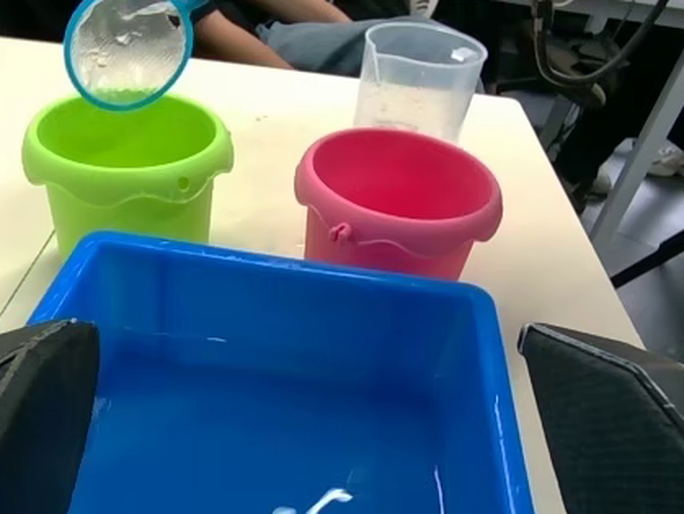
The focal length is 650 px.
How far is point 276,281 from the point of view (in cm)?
28.7

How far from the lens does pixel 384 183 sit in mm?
404

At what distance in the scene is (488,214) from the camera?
12.89 inches

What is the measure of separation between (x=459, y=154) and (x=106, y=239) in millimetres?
204

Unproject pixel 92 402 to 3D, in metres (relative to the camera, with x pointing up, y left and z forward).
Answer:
(-0.022, 0.037, 0.092)

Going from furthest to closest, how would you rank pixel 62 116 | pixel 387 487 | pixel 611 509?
pixel 62 116 → pixel 387 487 → pixel 611 509

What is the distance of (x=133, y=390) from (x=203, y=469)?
2.24 inches

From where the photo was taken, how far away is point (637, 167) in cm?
133.8

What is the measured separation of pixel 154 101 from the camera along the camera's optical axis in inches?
14.65

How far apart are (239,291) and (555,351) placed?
21.3cm

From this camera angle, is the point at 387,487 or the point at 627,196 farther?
the point at 627,196

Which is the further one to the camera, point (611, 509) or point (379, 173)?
point (379, 173)

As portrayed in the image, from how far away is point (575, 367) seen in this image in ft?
0.279

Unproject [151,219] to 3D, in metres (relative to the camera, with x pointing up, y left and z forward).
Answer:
(0.019, 0.099, 0.326)

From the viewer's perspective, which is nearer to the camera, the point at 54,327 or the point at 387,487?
the point at 54,327

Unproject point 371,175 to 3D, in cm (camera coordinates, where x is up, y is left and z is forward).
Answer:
(4.9, -1.7, 39.9)

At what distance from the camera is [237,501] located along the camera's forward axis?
0.821 feet

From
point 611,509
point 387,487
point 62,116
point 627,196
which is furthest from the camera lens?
point 627,196

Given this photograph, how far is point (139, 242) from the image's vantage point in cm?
28.5

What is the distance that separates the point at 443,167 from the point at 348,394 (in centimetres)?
15.5

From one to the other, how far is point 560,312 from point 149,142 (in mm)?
274

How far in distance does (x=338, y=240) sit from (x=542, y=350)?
22.2 centimetres

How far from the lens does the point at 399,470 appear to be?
0.273 metres
